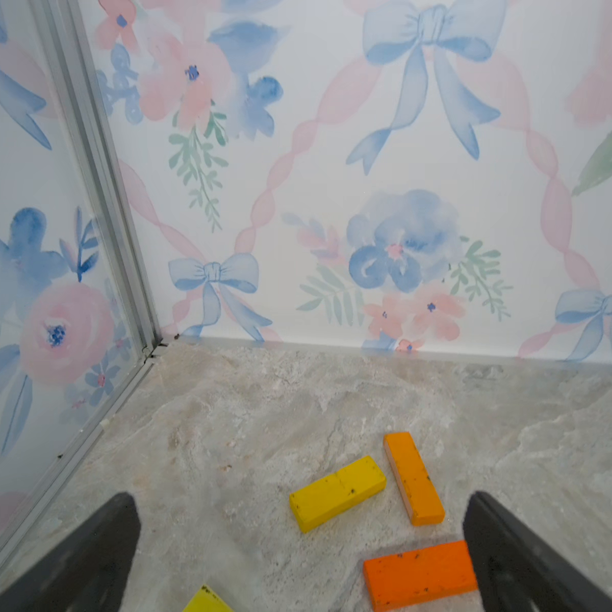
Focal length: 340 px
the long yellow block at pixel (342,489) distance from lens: 0.320 metres.
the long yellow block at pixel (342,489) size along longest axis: 0.091 metres.
